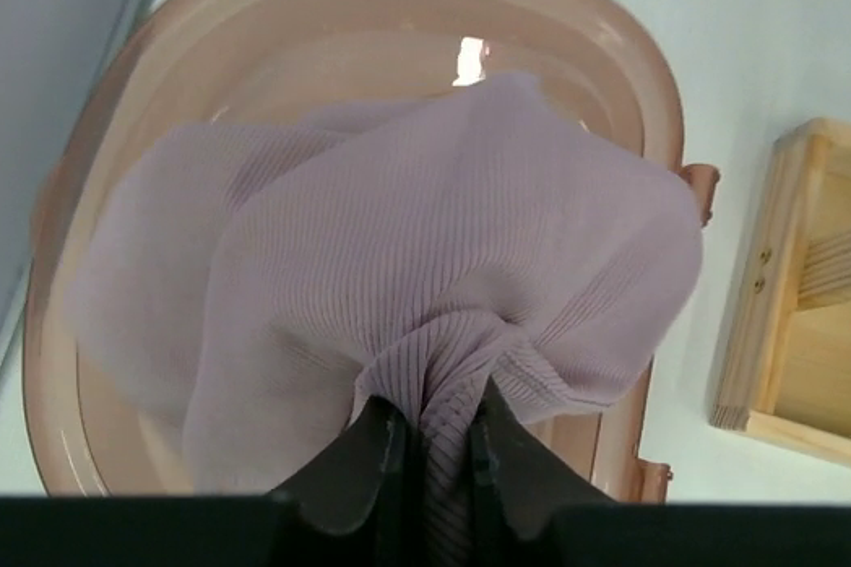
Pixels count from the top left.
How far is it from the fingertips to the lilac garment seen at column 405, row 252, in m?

About 0.037 m from the lilac garment seen at column 405, row 252.

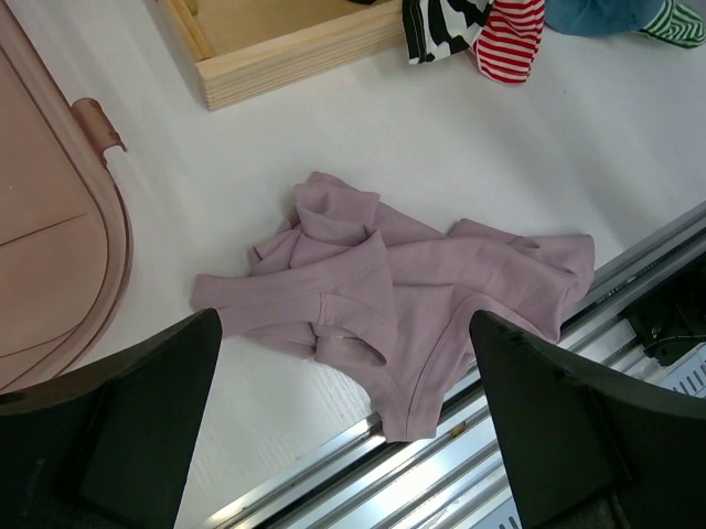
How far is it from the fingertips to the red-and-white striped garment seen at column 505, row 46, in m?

About 0.410 m from the red-and-white striped garment seen at column 505, row 46.

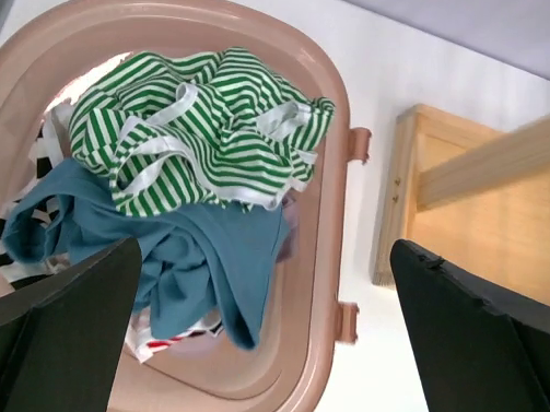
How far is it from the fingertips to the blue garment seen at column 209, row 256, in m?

About 0.213 m from the blue garment seen at column 209, row 256.

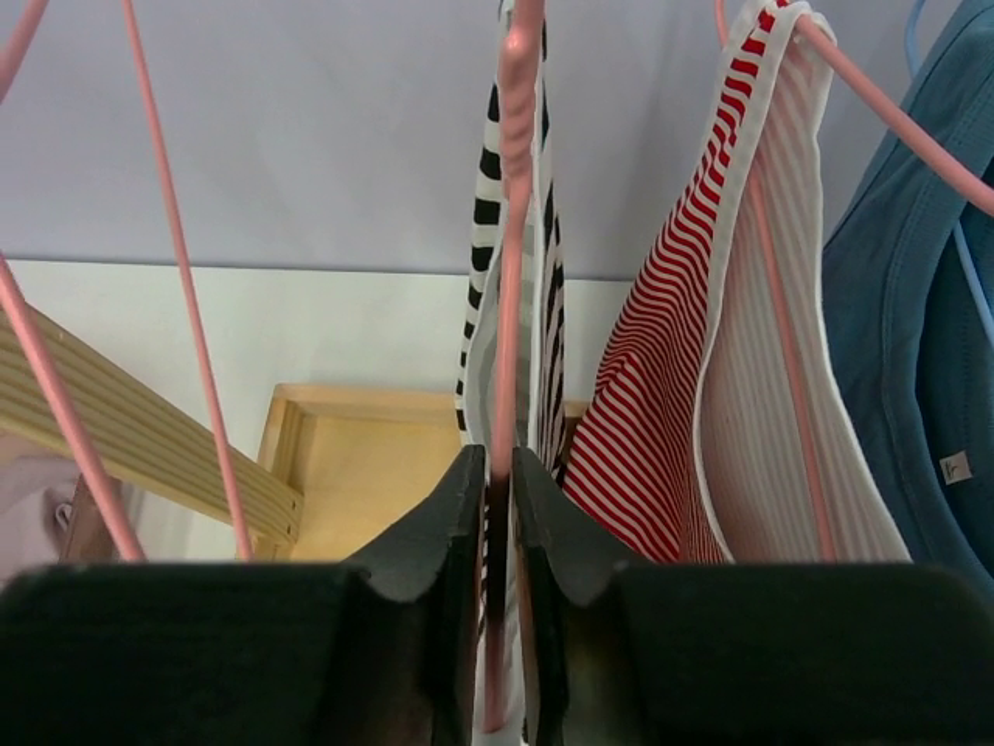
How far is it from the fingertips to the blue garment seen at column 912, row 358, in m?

About 0.217 m from the blue garment seen at column 912, row 358.

